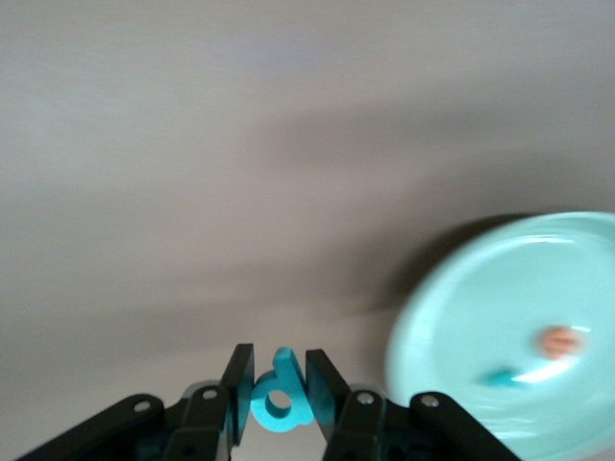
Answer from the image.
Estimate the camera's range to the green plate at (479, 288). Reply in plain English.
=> Along the camera's viewing axis, the green plate at (479, 288) is 25.0cm out.
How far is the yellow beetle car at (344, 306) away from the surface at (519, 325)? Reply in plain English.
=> This photo doesn't show any yellow beetle car.
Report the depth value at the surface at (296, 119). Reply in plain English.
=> The camera is separated from the surface at (296, 119) by 21.6cm.
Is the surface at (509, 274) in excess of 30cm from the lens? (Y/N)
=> N
